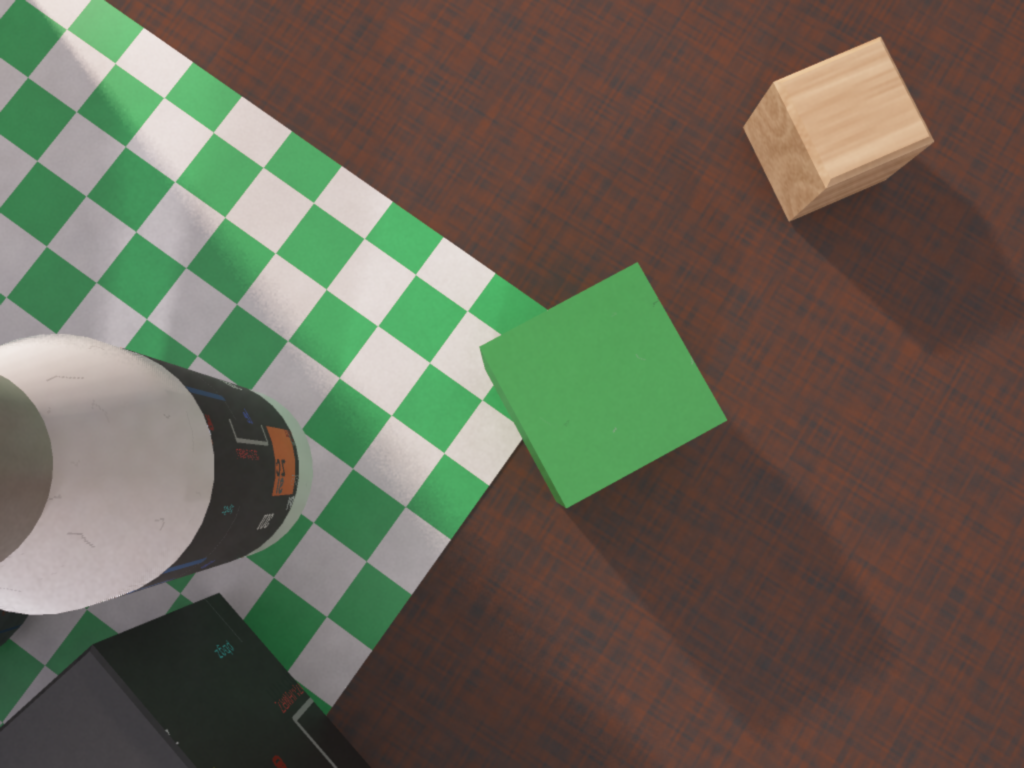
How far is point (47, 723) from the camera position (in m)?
0.151

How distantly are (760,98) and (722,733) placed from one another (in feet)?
0.579

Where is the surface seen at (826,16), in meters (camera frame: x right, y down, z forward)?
(0.092, -0.107, 0.240)

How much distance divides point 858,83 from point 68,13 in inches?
8.67

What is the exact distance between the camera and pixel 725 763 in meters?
0.217

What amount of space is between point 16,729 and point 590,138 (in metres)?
0.195

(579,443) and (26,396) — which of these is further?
(579,443)

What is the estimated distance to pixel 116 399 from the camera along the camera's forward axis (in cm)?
12.9

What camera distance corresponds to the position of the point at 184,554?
15.0 centimetres

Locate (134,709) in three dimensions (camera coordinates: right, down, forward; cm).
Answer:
(-6.9, 6.0, 15.1)

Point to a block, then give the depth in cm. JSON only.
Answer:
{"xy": [600, 386], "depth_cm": 18.6}

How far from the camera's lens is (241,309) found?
0.229 meters

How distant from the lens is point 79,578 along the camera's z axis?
0.127 meters

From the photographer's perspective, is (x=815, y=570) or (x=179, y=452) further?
(x=815, y=570)

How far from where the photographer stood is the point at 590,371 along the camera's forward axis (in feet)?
0.610

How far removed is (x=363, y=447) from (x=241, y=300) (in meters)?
0.054

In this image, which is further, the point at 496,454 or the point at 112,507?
the point at 496,454

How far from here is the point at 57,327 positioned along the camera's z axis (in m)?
0.229
